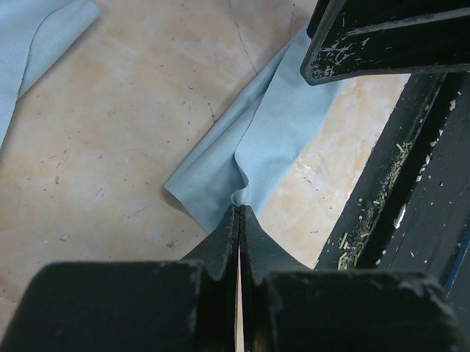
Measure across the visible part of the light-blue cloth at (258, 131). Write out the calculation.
True size ~ 4.9 cm
Opposite edges: (229, 107), (294, 161)
Size in pixels = sqrt((294 - 229)**2 + (161 - 107)**2) = 85 px
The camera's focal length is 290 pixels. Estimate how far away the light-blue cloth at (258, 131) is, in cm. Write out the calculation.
Depth = focal length * true size / size in pixels = 290 * 4.9 / 85 = 16.7 cm
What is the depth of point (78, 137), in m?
0.142
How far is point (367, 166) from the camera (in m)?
0.210
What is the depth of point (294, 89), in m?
0.169
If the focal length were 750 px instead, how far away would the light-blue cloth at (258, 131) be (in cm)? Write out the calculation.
Depth = focal length * true size / size in pixels = 750 * 4.9 / 85 = 43.2 cm
